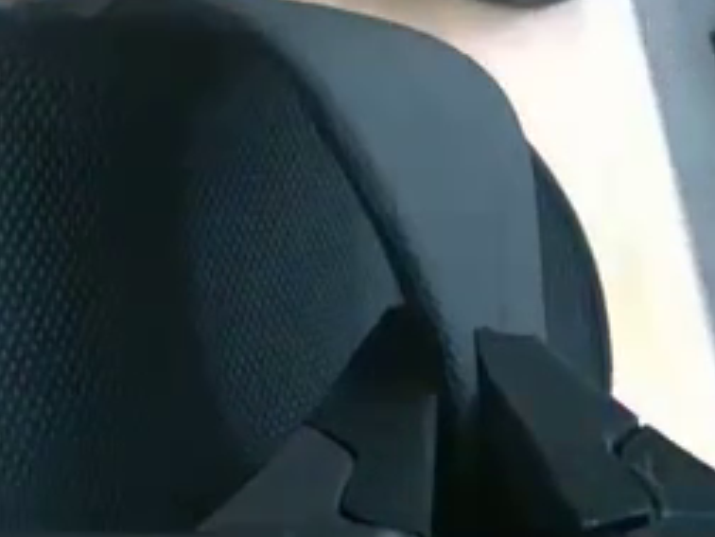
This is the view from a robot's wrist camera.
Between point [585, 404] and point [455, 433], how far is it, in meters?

about 0.015 m

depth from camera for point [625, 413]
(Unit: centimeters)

about 7.8 cm

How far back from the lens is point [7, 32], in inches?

about 4.3 in

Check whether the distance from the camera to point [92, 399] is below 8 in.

yes

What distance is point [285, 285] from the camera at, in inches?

about 5.2 in

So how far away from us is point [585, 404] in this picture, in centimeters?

about 8.0 cm

